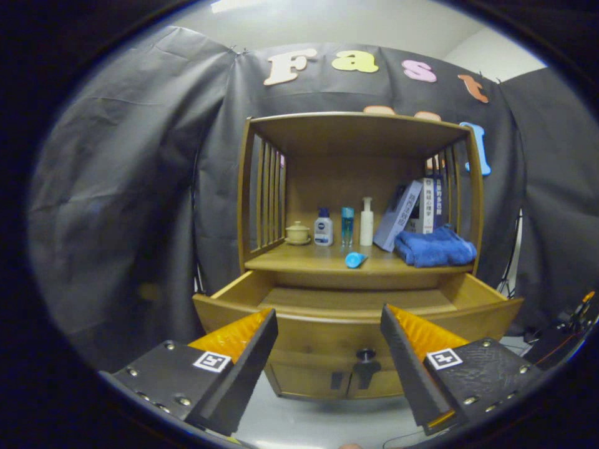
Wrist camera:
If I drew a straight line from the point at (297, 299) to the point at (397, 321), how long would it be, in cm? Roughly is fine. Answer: around 42 cm
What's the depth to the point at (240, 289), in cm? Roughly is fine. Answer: around 39 cm
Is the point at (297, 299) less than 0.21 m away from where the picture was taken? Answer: no
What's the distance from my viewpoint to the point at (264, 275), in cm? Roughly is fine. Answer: around 51 cm
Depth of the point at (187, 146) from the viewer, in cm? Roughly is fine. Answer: around 69 cm
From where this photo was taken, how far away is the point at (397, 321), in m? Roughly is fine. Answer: around 0.11 m
